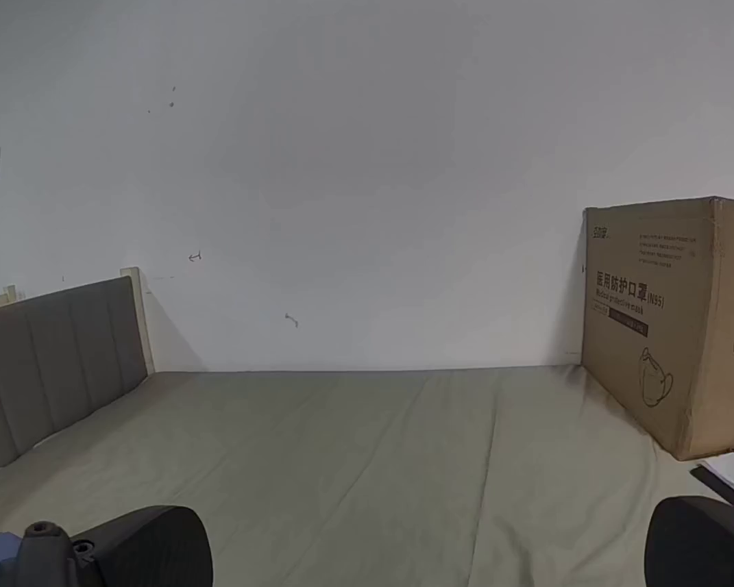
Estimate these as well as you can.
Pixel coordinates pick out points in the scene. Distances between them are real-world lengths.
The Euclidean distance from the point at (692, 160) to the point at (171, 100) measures 180 cm.
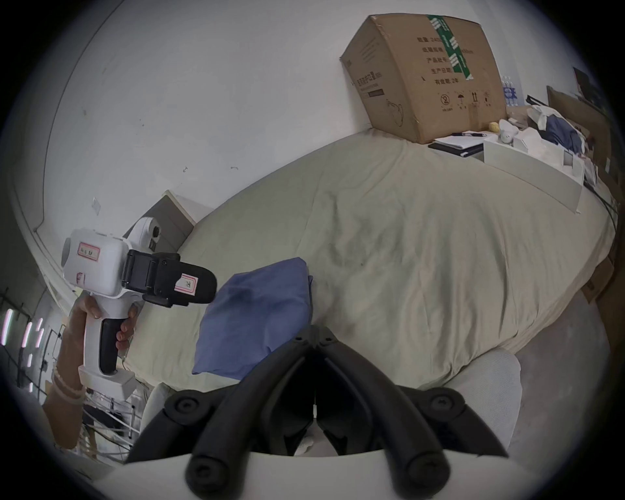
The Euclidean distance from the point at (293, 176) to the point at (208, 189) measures 80 cm.
